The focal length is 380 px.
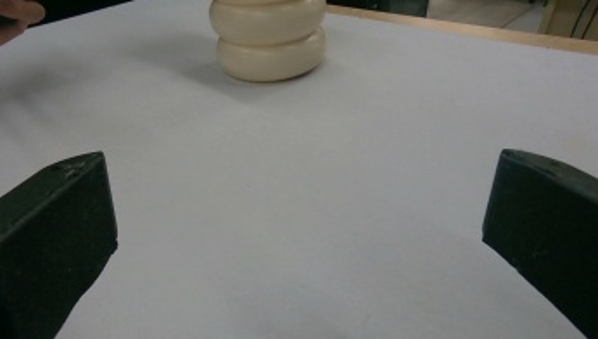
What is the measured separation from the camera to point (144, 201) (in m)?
0.212

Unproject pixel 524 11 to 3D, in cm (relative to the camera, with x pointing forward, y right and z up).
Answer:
(273.3, 157.3, 110.8)

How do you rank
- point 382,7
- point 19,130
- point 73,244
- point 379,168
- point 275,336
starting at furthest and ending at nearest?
point 382,7 → point 19,130 → point 379,168 → point 275,336 → point 73,244

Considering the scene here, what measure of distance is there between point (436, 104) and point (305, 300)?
0.191m

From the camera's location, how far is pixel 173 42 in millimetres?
437

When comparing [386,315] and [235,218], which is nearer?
[386,315]

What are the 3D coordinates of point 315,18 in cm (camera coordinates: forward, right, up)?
(31.1, 1.3, 12.5)

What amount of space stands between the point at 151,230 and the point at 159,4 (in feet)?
1.754

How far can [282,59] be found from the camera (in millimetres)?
315

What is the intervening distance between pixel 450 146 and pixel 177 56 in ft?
0.976

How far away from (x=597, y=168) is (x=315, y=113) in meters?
0.170

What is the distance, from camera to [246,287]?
163 millimetres

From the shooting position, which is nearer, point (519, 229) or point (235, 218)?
point (519, 229)

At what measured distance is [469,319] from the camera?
14.8cm

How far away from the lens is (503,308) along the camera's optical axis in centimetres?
15.1

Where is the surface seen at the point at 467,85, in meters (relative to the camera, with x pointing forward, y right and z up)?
(0.307, 0.133, 0.067)

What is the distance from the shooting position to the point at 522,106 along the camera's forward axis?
27.6 centimetres

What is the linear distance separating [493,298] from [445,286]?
18 mm

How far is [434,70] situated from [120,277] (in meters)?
0.293

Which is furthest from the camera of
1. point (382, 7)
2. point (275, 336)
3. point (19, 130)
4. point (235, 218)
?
point (382, 7)

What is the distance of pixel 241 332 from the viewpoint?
0.479ft

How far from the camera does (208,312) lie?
0.154 meters
